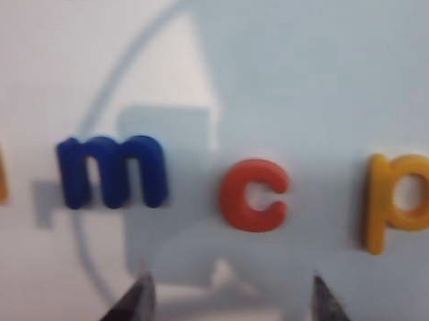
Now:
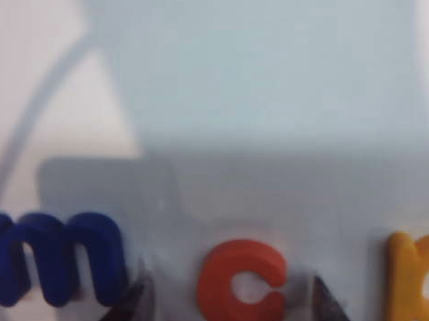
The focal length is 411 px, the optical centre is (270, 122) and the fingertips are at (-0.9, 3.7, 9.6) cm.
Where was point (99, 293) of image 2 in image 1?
[146, 197]
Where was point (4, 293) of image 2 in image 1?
[73, 197]
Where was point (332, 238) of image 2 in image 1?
[324, 158]
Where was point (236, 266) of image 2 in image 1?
[250, 175]
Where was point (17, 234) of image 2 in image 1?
[86, 149]
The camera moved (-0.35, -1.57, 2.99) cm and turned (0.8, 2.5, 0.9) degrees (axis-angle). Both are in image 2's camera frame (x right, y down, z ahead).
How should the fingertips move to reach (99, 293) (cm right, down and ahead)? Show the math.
Same point in image 1: (146, 197)
Lens distortion: small
Corrected for the turn = (146, 197) rotated by (-0.8, -2.5, -0.9) degrees = (127, 206)
Disparity in y = 206 - 293 = -87 px
Pixels from centre = 206 - 122 = 84 px
Depth = (focal length * move down - pixels from centre * move ahead) / disparity = (411 * (-1.57) - 84 * 2.99) / (-87) = (-645.27 - 251.16) / (-87) = -896.43 / (-87) = 10.3 cm
Right of the camera = (x - centre x) * depth / focal length = (99 - 270) * 10.3 / 411 = -4.3 cm
Down from the camera = (y - centre y) * depth / focal length = (293 - 122) * 10.3 / 411 = 4.3 cm
Offset = (right, down, depth) - fingertips = (-4.3, 4.3, 10.3) - (-0.9, 3.7, 9.6) = (-3.4, 0.6, 0.7) cm
Between the fingers? maybe
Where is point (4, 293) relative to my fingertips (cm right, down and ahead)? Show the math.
Same point in image 1: (73, 197)
Lens distortion: small
Corrected for the turn = (73, 197) rotated by (-0.8, -2.5, -0.9) degrees = (51, 208)
Disparity in y = 208 - 293 = -85 px
Pixels from centre = 208 - 122 = 86 px
Depth = (focal length * move down - pixels from centre * move ahead) / disparity = (411 * (-1.57) - 86 * 2.99) / (-85) = (-645.27 - 257.14) / (-85) = -902.41 / (-85) = 10.6 cm
Right of the camera = (x - centre x) * depth / focal length = (4 - 270) * 10.6 / 411 = -6.9 cm
Down from the camera = (y - centre y) * depth / focal length = (293 - 122) * 10.6 / 411 = 4.4 cm
Offset = (right, down, depth) - fingertips = (-6.9, 4.4, 10.6) - (-0.9, 3.7, 9.6) = (-6.0, 0.7, 1.0) cm
Between the fingers? no
